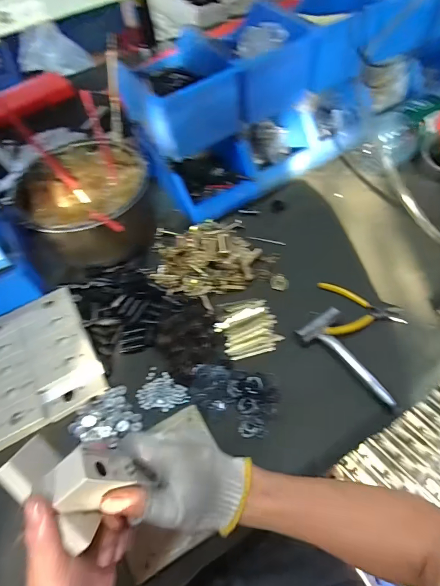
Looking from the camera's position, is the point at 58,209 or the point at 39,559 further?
the point at 58,209

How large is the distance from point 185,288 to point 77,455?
376 mm

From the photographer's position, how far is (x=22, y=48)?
2223 millimetres

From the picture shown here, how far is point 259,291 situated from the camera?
0.620 m

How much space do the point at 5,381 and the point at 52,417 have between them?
0.343 ft

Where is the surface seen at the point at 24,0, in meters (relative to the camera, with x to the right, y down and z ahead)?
(-0.188, -0.281, 0.336)

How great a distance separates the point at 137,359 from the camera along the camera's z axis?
57.3 centimetres

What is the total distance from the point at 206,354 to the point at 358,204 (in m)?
0.437

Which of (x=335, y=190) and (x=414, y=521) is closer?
(x=414, y=521)

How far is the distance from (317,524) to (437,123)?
75.3 cm

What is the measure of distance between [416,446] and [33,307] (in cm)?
87.9

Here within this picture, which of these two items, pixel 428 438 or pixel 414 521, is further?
pixel 428 438

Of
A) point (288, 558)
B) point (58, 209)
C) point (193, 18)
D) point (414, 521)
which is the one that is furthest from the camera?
point (193, 18)

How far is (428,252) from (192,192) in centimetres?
48.3

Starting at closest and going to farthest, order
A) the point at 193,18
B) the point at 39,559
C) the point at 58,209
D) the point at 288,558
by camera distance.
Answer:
the point at 39,559 < the point at 288,558 < the point at 58,209 < the point at 193,18

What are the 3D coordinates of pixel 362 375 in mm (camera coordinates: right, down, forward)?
(207, 121, 508)

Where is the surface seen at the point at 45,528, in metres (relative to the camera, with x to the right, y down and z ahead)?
(-0.131, 0.176, 0.262)

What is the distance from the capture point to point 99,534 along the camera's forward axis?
30.6cm

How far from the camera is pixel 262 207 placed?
0.729 meters

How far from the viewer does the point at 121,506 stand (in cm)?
29.3

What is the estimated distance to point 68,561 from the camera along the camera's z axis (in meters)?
0.274

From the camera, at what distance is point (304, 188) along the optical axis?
2.445 feet

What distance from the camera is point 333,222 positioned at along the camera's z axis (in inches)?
27.12
